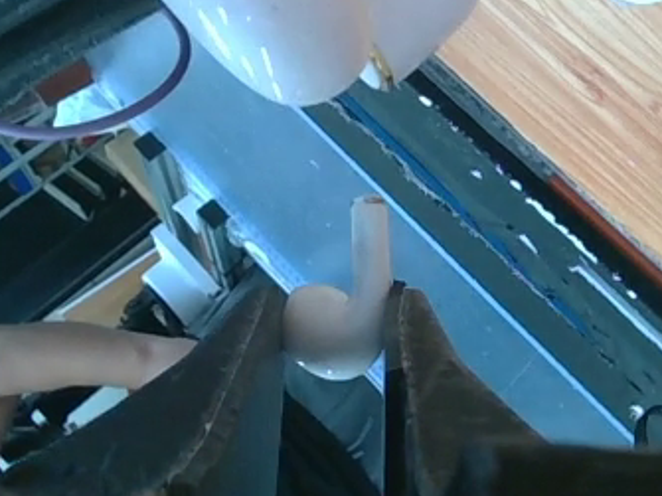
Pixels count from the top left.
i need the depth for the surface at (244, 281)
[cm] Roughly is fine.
It's about 108 centimeters away.

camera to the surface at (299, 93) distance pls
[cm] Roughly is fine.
Somewhere near 12 centimeters.

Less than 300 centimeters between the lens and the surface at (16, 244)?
No

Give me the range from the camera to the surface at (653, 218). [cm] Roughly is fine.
The camera is 32 centimeters from the surface at (653, 218).

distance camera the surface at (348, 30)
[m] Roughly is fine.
Depth: 0.12 meters.

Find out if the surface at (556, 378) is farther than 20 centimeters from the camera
Yes

